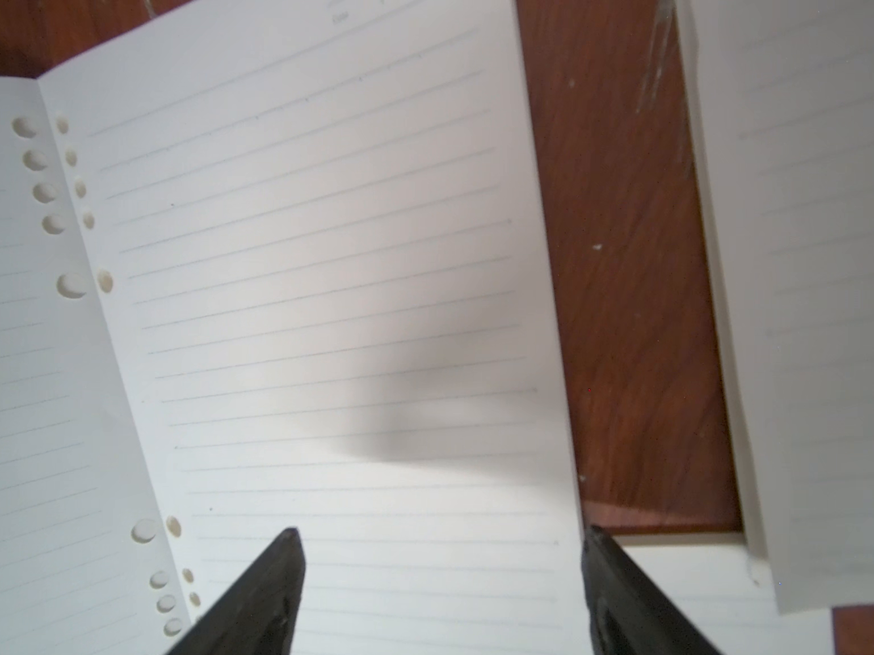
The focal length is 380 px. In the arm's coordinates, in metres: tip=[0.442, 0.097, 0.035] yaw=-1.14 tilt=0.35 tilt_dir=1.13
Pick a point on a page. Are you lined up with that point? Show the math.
Page: pixel (41, 601)
Going straight down, the gripper lands at: (470, 505)
Error right in the picture ≈ -0.146 m
Error up in the picture ≈ -0.043 m
Picture right, in the arm's axes = (cos(yaw), sin(yaw)) = (cos(-1.14), sin(-1.14)) = (0.418, -0.909)
Picture up, in the arm's axes = (-sin(yaw), cos(yaw)) = (0.909, 0.418)
Move = error right * picture right + error up * picture up = -0.146 * (0.418, -0.909) + (-0.043) * (0.909, 0.418) = (-0.100, 0.115) m
Goal = tip + move = (0.442, 0.097) + (-0.100, 0.115) = (0.342, 0.212) m
Length of the move = sqrt((-0.100)^2 + 0.115^2) = 0.152 m
Lined up (within 0.02 m)? 0.152 >= 0.02, so no
